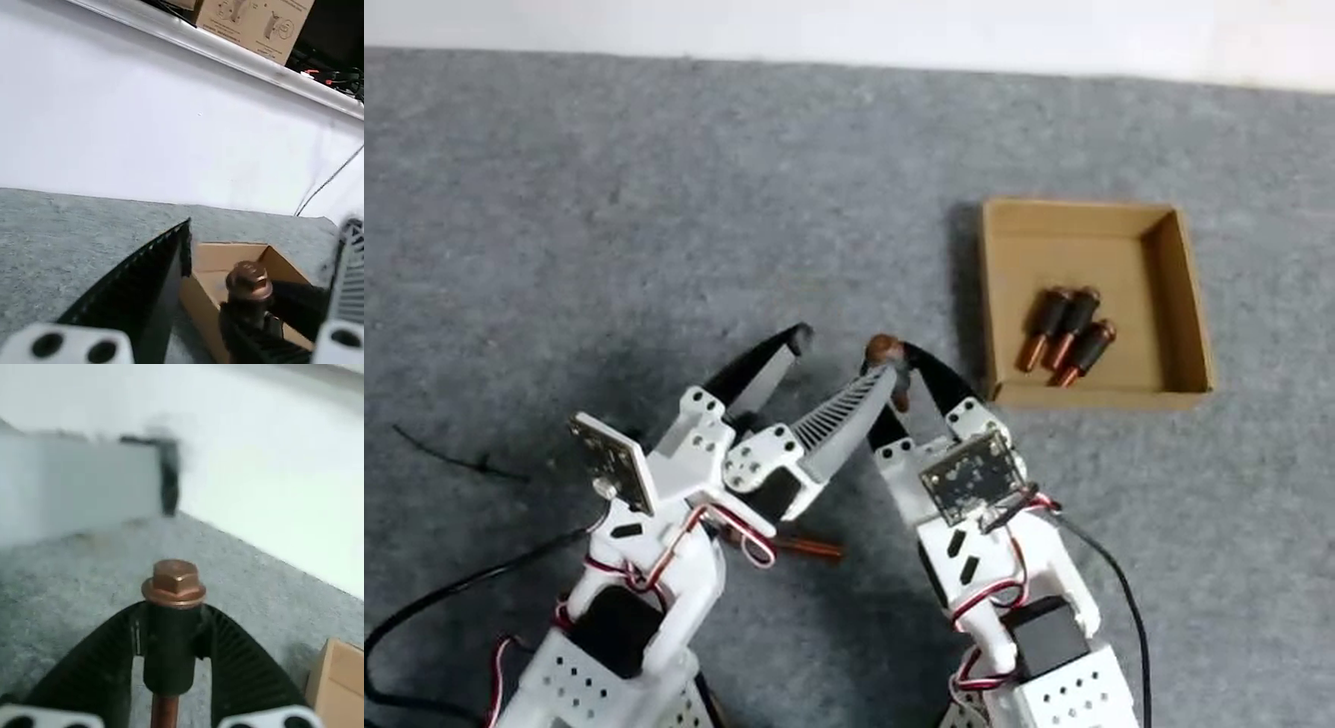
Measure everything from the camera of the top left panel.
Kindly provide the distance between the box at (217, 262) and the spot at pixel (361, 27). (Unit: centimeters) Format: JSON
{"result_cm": 67}
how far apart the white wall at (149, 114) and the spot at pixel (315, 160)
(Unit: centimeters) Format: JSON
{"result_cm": 39}
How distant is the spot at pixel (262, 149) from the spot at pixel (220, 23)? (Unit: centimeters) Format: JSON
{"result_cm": 23}
